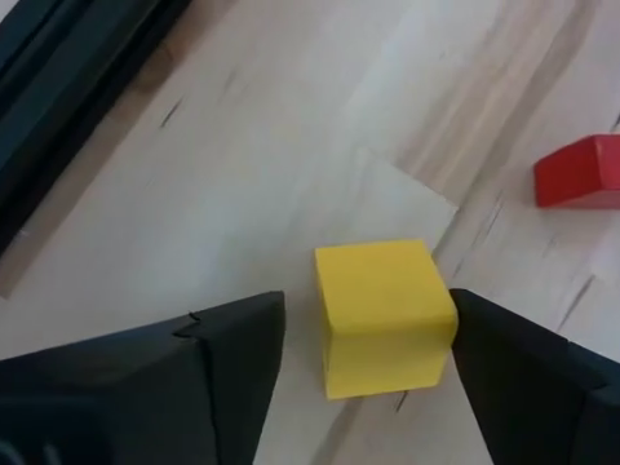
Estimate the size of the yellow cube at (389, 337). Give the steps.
Physical span ≈ 3.8 cm
Edges: (381, 241), (394, 392)
Span in pixels = √((394 − 381)² + (392 − 241)²) = 152 px
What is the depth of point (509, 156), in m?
0.12
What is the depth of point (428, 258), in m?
0.10
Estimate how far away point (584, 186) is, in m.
0.10
